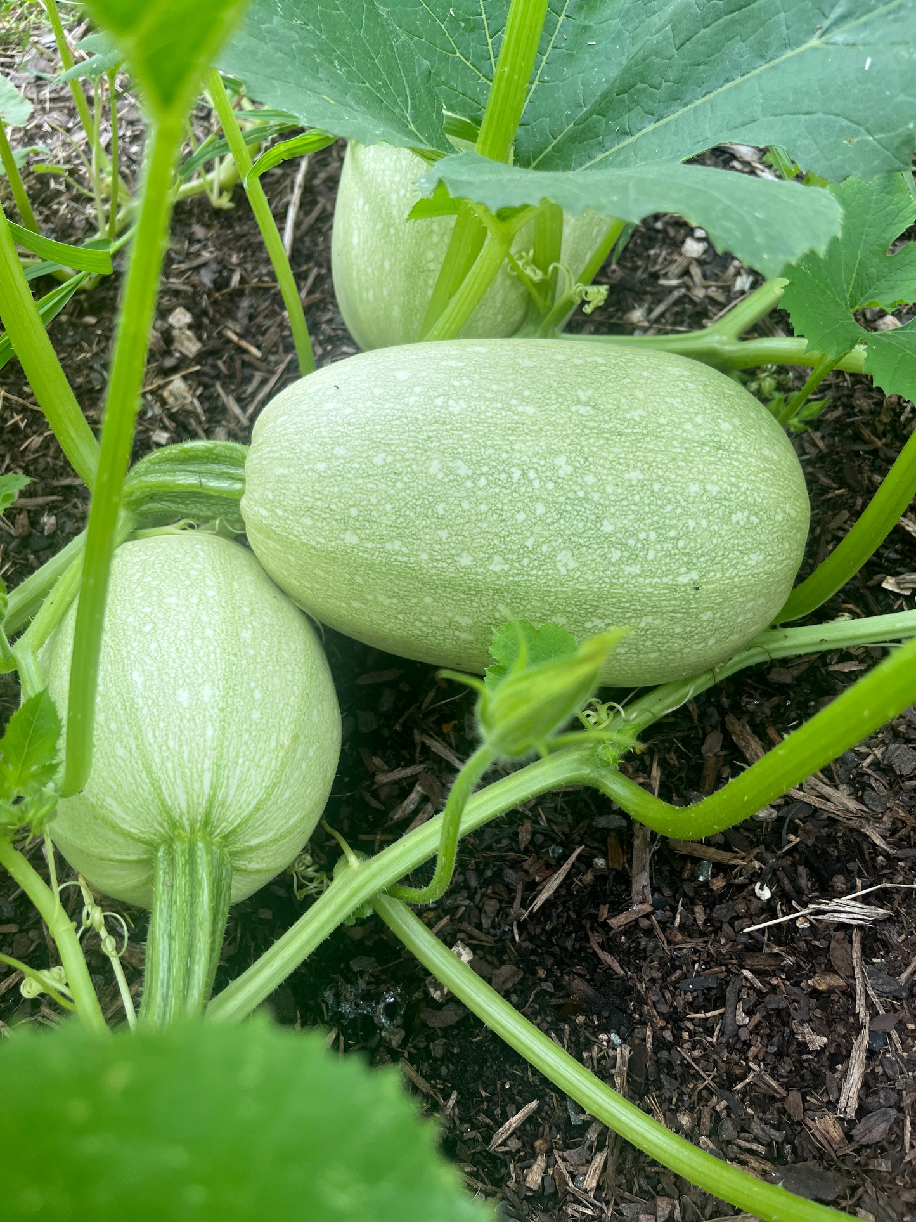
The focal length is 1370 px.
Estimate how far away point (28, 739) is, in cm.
47.9
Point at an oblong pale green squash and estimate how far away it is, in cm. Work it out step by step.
Pixel: (530, 501)
Edge pixels: (247, 482), (804, 520)
Apparent span = √((804 − 247)² + (520 − 482)²) = 558 px
Actual span ≈ 23.3 cm
Distance = focal length × actual span / apparent span = 1370 × 23.3 / 558 = 57.2 cm
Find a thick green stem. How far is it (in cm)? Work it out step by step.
Pixel: (116, 444)
Edge pixels: (67, 791), (165, 126)
Apparent span = √((165 − 67)² + (791 − 126)²) = 672 px
Actual span ≈ 18.0 cm
Distance = focal length × actual span / apparent span = 1370 × 18.0 / 672 = 36.7 cm
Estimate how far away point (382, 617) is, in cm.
59.0
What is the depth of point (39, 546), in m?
0.726
